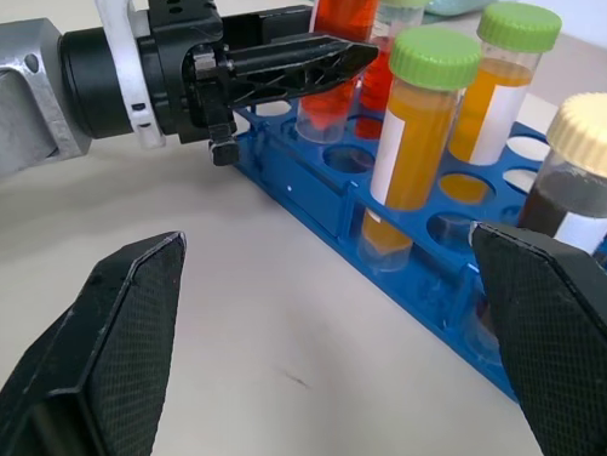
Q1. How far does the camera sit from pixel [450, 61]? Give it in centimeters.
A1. I'd estimate 17.1 cm.

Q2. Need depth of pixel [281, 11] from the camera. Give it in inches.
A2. Roughly 9.5 in from the viewpoint.

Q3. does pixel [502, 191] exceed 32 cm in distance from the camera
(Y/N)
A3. N.

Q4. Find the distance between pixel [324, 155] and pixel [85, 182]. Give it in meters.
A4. ~0.147 m

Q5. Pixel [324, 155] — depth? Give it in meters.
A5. It's roughly 0.251 m from the lens.

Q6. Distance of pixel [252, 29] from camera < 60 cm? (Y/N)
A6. Y.

